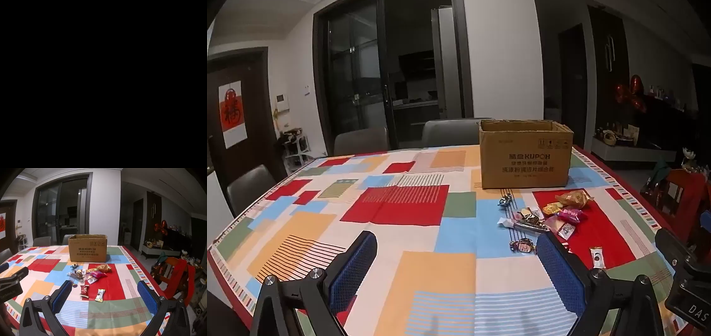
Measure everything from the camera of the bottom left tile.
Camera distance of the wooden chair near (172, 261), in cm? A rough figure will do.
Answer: Depth: 46 cm.
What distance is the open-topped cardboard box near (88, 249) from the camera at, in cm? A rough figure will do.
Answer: Around 46 cm.
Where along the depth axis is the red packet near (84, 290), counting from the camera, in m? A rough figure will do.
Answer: 0.26 m, roughly.
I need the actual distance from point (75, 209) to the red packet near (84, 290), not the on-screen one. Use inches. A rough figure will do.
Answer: I'd say 151 in.
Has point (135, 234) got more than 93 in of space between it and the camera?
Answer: Yes.
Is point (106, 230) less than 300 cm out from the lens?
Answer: Yes.
